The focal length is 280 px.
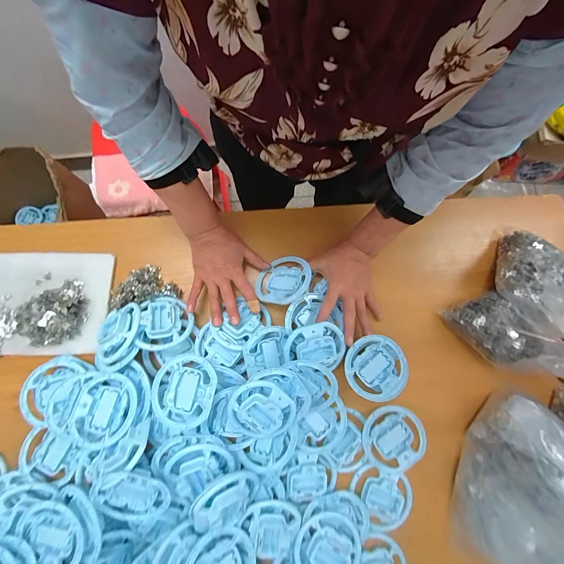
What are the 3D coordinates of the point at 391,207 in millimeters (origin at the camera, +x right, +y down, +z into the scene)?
(168, -114, 426)

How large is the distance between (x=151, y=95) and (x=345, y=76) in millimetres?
249

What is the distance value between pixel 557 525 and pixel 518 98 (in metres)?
0.506

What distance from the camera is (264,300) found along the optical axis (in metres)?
0.488

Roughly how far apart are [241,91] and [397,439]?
1.832 feet

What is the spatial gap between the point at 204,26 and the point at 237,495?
0.537 m

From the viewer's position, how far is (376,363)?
1.594 feet

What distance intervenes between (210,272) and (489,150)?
1.385 feet

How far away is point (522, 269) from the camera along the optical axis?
48.5cm

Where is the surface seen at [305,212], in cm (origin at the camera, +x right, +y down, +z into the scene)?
(4.7, -14.1, 56.3)

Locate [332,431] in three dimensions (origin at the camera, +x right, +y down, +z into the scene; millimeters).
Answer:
(85, 249, 467)

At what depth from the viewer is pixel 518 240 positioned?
52.7 centimetres

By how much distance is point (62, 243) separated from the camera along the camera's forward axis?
549mm

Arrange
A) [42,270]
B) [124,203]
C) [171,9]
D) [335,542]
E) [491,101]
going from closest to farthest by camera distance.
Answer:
[171,9], [491,101], [335,542], [42,270], [124,203]

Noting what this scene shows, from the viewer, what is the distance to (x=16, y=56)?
2.344ft

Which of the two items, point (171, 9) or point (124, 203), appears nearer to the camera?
point (171, 9)

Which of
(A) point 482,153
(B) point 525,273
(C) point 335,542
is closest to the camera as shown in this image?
(A) point 482,153

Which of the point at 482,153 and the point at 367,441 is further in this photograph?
the point at 367,441

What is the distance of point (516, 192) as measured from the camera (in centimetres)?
147.4

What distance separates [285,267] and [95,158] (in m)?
0.745

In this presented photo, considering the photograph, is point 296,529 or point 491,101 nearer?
point 491,101

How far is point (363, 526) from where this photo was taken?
1.482ft

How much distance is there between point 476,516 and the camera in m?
0.427
